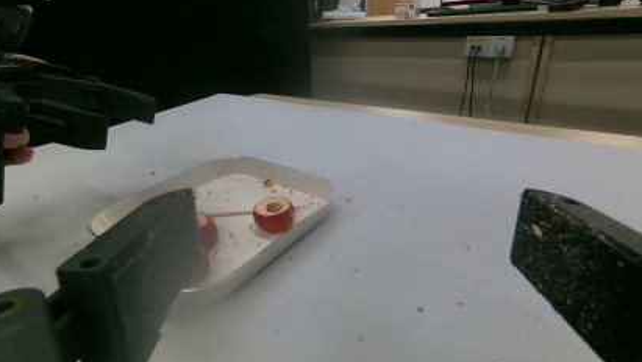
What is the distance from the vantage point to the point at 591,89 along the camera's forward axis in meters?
1.176

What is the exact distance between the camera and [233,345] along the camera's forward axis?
0.563 ft

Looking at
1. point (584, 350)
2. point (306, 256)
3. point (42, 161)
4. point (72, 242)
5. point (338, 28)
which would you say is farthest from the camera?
point (338, 28)

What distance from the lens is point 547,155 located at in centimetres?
33.6

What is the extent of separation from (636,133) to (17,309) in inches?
62.44

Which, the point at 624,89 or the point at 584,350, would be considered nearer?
the point at 584,350

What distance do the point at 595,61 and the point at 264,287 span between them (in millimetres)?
1427

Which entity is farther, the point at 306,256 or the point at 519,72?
the point at 519,72

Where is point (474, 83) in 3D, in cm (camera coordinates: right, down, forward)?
(62.7, -40.1, 138.0)

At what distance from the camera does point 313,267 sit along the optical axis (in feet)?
0.718

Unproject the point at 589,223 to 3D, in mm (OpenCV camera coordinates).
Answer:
(53, 8, 66)

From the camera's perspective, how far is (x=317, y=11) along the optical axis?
1.753m

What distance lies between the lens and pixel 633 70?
1.096m

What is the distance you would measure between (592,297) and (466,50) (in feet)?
4.875

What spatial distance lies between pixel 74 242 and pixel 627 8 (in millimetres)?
1510

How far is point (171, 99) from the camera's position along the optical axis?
114.3cm

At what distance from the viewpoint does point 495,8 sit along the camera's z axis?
1302 millimetres

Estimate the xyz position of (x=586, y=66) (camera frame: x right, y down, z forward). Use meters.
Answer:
(0.919, -0.398, 1.158)

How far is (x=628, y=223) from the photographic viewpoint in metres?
0.230

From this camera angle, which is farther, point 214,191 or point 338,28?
point 338,28

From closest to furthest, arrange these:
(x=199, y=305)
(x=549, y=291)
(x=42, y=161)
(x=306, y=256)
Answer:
(x=549, y=291) → (x=199, y=305) → (x=306, y=256) → (x=42, y=161)

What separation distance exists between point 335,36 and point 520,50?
812 millimetres

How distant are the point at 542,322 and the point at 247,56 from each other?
52.25 inches
